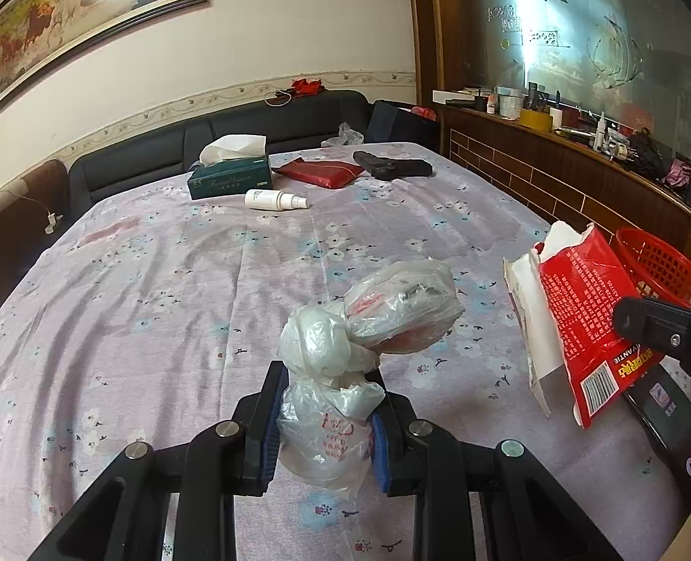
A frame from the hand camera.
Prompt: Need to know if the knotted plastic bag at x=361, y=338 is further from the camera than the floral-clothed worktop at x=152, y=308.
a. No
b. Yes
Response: a

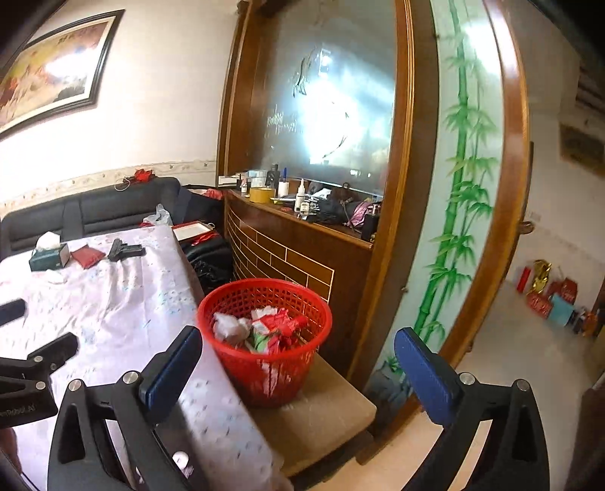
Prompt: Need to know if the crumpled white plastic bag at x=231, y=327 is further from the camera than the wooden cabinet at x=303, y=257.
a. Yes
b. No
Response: b

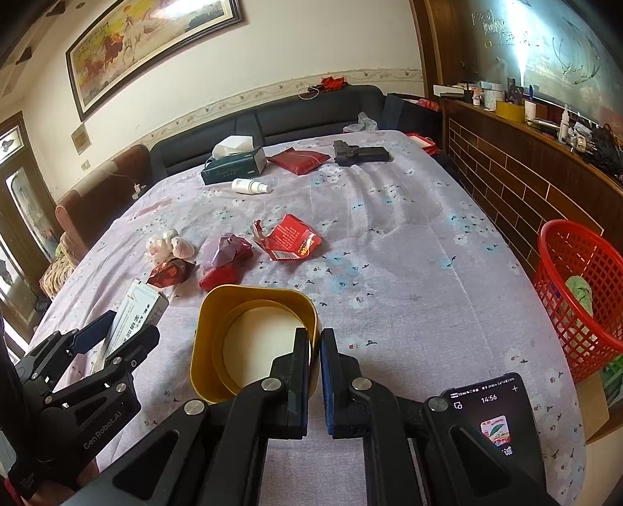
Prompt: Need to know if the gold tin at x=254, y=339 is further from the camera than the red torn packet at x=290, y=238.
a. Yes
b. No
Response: b

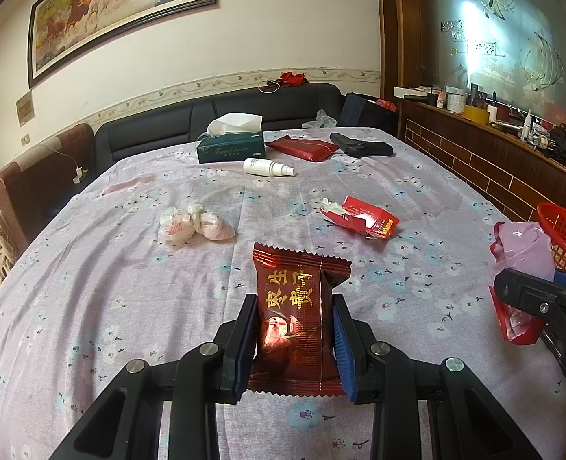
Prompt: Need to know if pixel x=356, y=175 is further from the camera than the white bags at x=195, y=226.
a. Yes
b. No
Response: a

